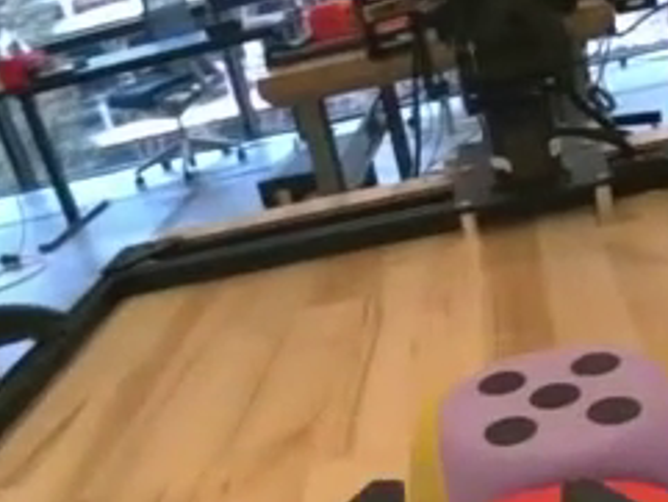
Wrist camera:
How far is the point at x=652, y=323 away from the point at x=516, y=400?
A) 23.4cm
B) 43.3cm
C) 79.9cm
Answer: A
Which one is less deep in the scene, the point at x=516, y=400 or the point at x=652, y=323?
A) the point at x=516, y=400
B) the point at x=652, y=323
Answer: A
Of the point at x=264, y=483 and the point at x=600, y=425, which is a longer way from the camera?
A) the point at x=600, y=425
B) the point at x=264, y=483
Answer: B
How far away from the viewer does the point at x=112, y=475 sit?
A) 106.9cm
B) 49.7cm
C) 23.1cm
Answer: B
